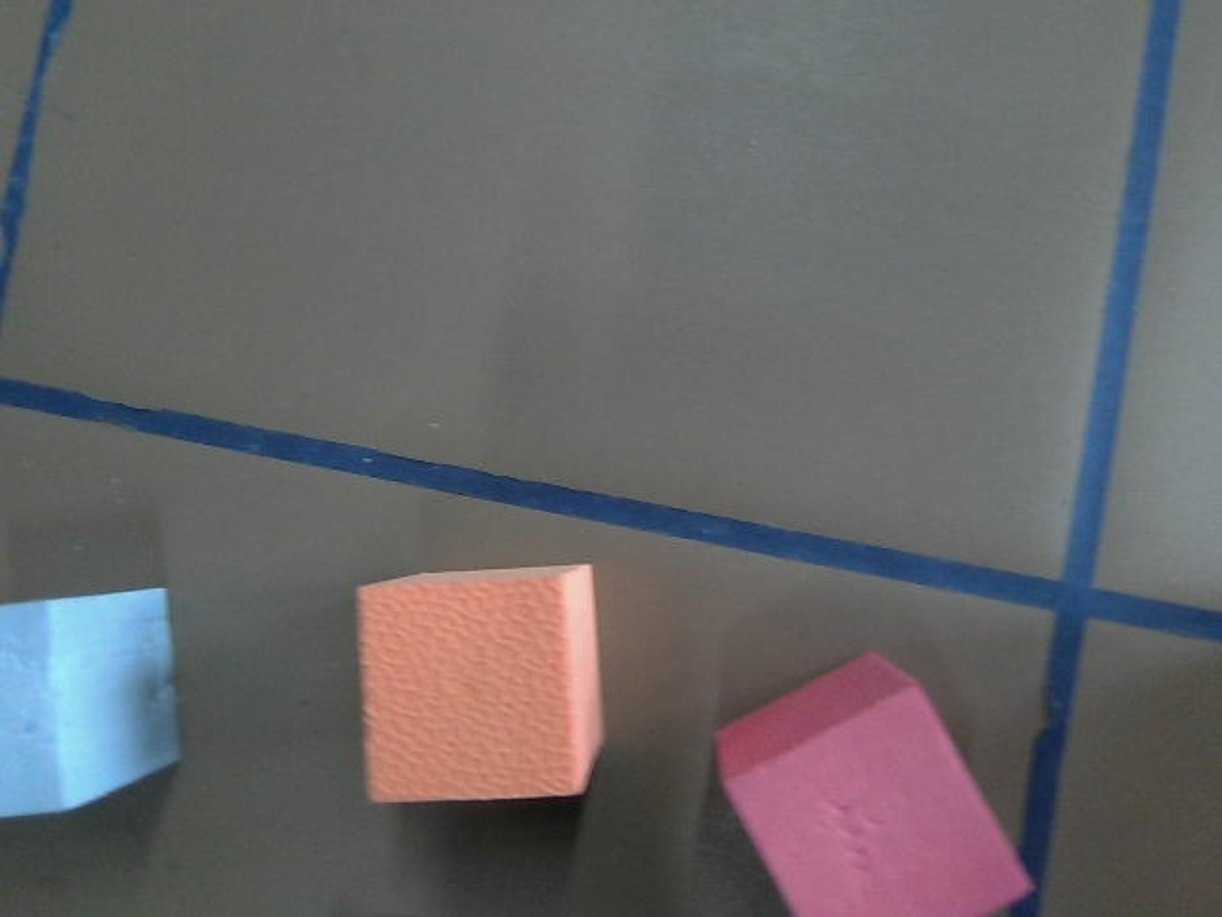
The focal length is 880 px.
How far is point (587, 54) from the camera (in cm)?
31.7
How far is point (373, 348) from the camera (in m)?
0.318
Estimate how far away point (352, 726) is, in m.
0.310
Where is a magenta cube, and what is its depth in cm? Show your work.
Pixel: (850, 788)
Endpoints: (770, 869), (962, 762)
Apparent size = √((962 − 770)² + (869 − 762)²) = 220 px
Actual size ≈ 5.9 cm
Distance = focal length × actual size ÷ apparent size = 880 × 5.9 ÷ 220 = 23.6 cm
